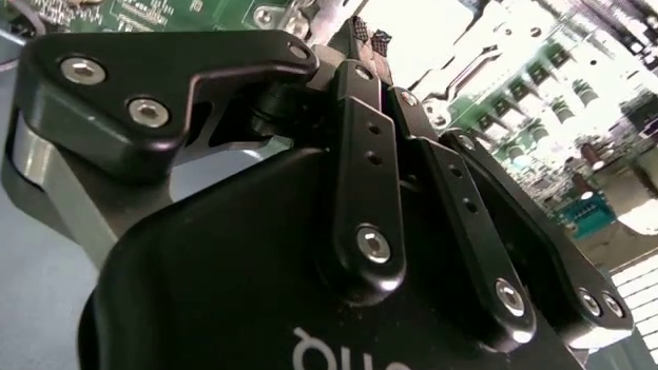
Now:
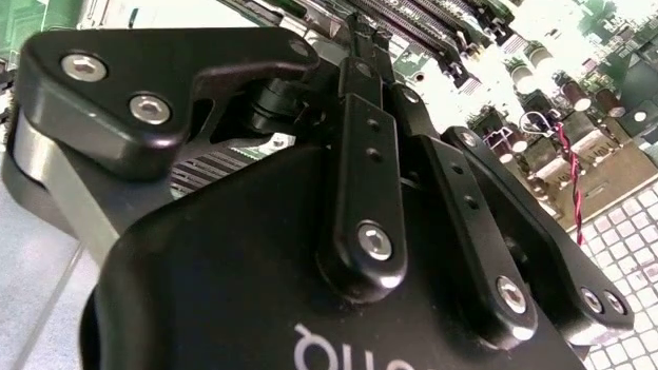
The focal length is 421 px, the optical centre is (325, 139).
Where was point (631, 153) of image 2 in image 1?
out of view
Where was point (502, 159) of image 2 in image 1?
out of view
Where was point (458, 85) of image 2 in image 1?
[648, 68]
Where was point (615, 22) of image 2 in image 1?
out of view
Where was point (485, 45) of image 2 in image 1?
out of view
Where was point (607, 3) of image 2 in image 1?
out of view
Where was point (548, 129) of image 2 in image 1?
out of view
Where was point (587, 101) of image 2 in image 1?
out of view
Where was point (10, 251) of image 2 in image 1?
hidden
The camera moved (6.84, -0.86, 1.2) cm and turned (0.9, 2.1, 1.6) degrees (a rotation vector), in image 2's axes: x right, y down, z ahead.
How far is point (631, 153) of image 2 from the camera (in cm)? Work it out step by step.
Same point in image 1: out of view, so can't triangulate
Depth by eye ≈ 16.7 cm
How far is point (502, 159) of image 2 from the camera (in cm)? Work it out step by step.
Same point in image 1: out of view, so can't triangulate
Depth by eye ≈ 18.1 cm
